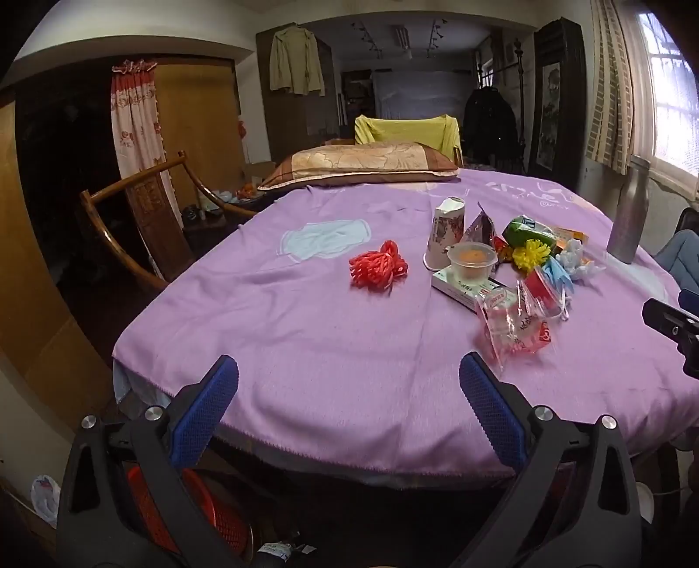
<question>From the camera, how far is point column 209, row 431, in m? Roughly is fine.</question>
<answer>I'd say 0.07 metres.</answer>
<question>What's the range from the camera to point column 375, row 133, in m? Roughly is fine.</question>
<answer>Estimated at 1.28 metres.</answer>
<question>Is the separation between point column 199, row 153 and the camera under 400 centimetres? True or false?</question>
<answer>true</answer>
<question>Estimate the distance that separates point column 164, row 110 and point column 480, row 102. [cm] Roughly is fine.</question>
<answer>About 266 centimetres, straight-line.</answer>
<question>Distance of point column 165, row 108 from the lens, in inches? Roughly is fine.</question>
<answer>Around 52 inches.</answer>
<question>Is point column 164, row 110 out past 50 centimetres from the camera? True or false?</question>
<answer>true</answer>
